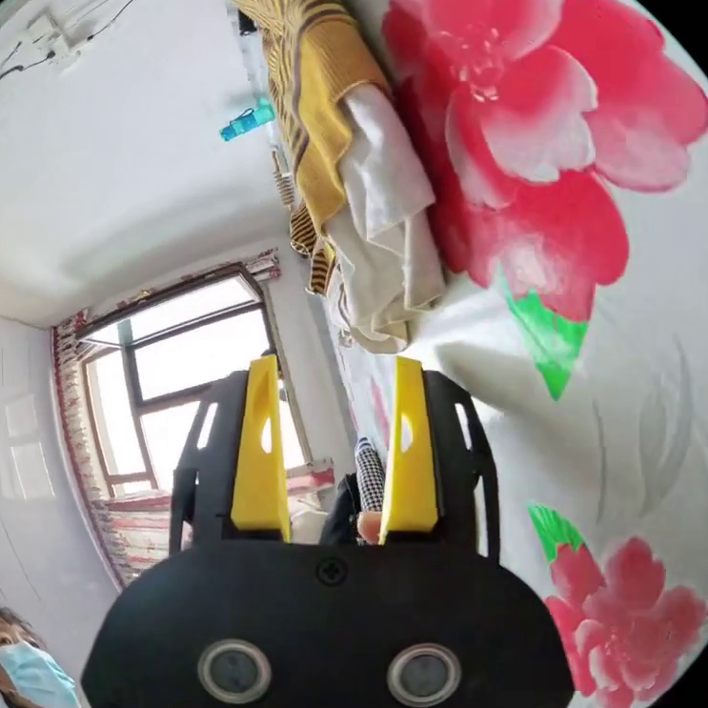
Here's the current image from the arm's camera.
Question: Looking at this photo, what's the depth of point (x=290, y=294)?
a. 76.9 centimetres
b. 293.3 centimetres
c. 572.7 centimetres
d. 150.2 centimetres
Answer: d. 150.2 centimetres

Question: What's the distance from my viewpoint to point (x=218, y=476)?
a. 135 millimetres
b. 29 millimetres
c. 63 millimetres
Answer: c. 63 millimetres

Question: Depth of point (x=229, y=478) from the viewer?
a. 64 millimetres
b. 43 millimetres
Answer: a. 64 millimetres

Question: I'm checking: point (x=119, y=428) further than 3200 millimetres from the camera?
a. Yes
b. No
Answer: b. No

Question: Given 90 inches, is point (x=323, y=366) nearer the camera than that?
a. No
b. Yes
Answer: b. Yes

